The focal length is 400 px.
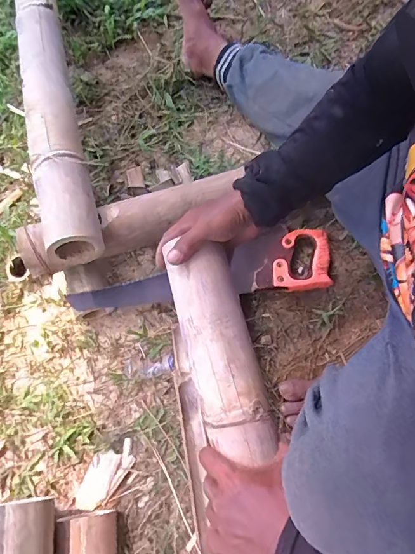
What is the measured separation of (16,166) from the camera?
2.790 ft

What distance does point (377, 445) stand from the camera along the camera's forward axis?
0.249m

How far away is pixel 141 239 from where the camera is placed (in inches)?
25.92

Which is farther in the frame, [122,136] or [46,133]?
[122,136]

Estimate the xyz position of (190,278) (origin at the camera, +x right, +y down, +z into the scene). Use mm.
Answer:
(-20, 2, 483)

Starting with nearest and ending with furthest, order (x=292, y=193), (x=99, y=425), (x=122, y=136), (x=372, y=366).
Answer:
1. (x=372, y=366)
2. (x=292, y=193)
3. (x=99, y=425)
4. (x=122, y=136)

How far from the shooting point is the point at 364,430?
259mm

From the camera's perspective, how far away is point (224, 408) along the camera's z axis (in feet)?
1.474

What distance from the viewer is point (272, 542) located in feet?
1.186

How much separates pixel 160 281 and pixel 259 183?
0.287 m

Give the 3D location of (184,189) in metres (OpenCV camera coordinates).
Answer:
(-0.038, -0.144, 0.653)

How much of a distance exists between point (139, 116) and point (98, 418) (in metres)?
0.638

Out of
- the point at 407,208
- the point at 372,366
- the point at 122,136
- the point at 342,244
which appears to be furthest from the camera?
the point at 122,136

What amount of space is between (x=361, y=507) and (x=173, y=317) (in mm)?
500

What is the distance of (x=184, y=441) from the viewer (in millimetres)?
628

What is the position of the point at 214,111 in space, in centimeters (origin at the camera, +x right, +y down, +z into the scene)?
(1.5, -37.2, 89.2)

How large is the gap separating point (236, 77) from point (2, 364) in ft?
2.303

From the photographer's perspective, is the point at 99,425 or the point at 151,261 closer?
the point at 99,425

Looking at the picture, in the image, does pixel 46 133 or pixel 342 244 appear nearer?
pixel 46 133

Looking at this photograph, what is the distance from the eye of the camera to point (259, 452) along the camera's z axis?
438mm

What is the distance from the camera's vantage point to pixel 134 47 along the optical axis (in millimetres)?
980

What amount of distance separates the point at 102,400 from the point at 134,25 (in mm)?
887

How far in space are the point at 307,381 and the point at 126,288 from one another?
0.336 m
